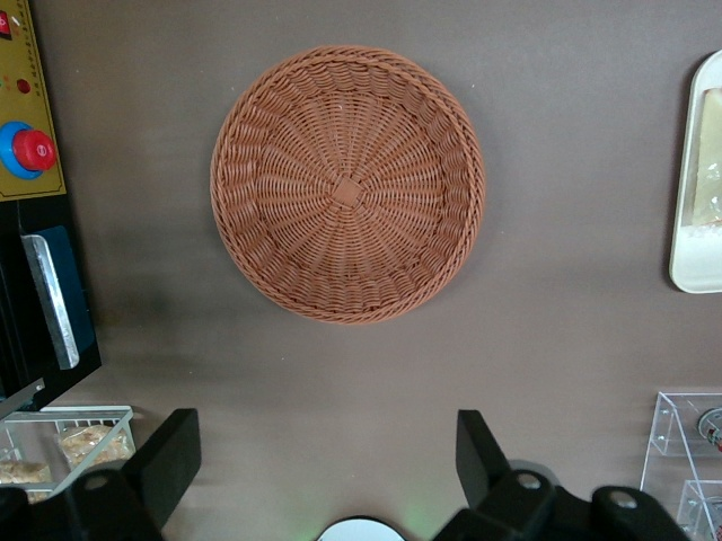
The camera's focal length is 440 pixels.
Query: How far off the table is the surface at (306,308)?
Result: Its height is 0.055m.
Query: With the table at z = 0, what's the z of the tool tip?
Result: The tips are 0.380m up.
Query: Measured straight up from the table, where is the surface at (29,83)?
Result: It's 0.034m up.
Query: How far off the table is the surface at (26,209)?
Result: It's 0.087m up.
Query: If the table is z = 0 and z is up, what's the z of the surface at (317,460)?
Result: Its height is 0.000m.
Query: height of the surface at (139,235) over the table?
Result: It's 0.000m up.
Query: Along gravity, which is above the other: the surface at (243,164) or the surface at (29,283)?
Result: The surface at (29,283) is higher.
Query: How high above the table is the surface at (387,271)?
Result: Its height is 0.016m.
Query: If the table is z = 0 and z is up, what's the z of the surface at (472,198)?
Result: Its height is 0.058m.
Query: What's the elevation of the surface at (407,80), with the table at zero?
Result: Its height is 0.054m.
